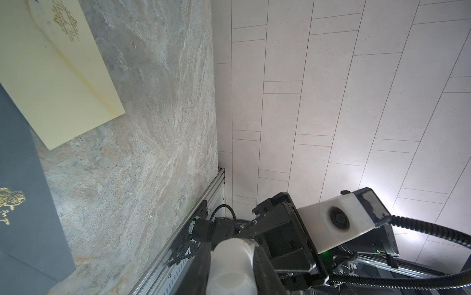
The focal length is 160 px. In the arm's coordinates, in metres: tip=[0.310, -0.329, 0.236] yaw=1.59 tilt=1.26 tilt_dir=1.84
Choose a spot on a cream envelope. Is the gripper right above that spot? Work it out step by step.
Cream envelope: at (56, 82)
Where the gripper would land: (7, 196)
Gap right in the picture ≈ 0.055 m
Gap up in the picture ≈ 0.106 m
Picture right, in the arm's axes = (cos(yaw), sin(yaw)) = (cos(1.59), sin(1.59)) = (-0.019, 1.000)
Picture up, in the arm's axes = (-sin(yaw), cos(yaw)) = (-1.000, -0.019)
Move = gap right * picture right + gap up * picture up = 0.055 * (-0.019, 1.000) + 0.106 * (-1.000, -0.019) = (-0.107, 0.053) m
New position = tip + move = (0.310, -0.329) + (-0.107, 0.053) = (0.203, -0.276) m
Distance to move = sqrt((-0.107)^2 + 0.053^2) = 0.119 m
Lined up (within 0.02 m)? 0.119 >= 0.02, so no
